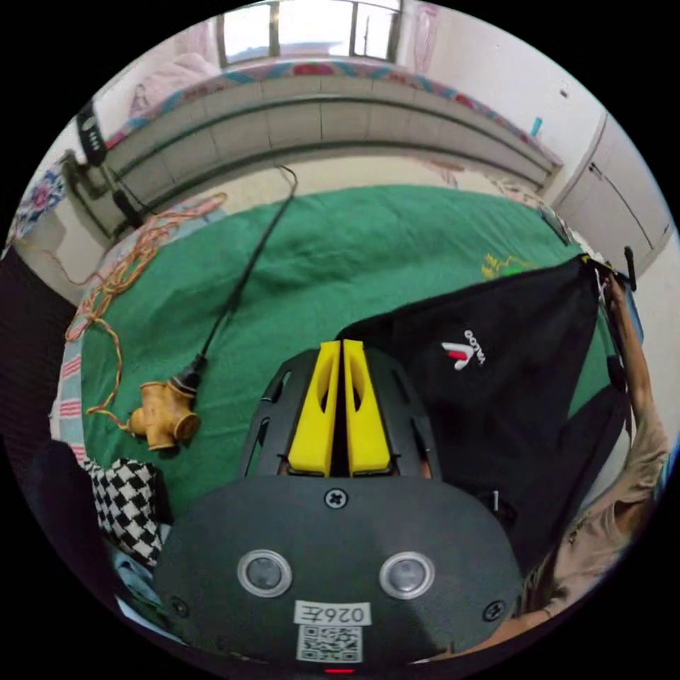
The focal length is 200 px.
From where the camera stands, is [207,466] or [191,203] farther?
[191,203]

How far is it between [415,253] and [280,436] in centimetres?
29.5

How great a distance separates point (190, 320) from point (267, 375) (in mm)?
140

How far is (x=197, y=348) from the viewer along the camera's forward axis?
0.696ft

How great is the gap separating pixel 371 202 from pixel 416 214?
79mm

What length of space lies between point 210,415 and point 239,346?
8.6cm

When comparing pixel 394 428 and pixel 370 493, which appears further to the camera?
pixel 394 428

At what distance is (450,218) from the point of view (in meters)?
0.294

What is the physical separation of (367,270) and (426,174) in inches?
15.75

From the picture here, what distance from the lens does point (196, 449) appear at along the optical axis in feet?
0.559

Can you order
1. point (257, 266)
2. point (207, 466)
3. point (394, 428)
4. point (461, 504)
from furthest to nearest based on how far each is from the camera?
point (257, 266) > point (207, 466) > point (394, 428) > point (461, 504)

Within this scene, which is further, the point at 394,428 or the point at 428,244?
the point at 428,244

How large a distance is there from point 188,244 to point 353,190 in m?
0.303

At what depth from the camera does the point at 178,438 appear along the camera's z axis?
0.154 meters

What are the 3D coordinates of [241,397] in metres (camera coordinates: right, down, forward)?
(-0.108, 0.055, 0.193)

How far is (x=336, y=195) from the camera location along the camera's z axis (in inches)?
11.38

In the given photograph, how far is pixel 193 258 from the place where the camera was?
0.776 ft

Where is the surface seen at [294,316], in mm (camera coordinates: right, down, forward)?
(-57, -34, 229)

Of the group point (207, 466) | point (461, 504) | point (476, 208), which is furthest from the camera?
point (476, 208)

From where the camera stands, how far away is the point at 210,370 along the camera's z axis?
20.3 centimetres

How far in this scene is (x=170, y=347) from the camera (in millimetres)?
208

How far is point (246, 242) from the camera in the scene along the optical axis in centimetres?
24.1

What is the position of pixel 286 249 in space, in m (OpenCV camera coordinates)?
(-0.076, -0.129, 0.244)
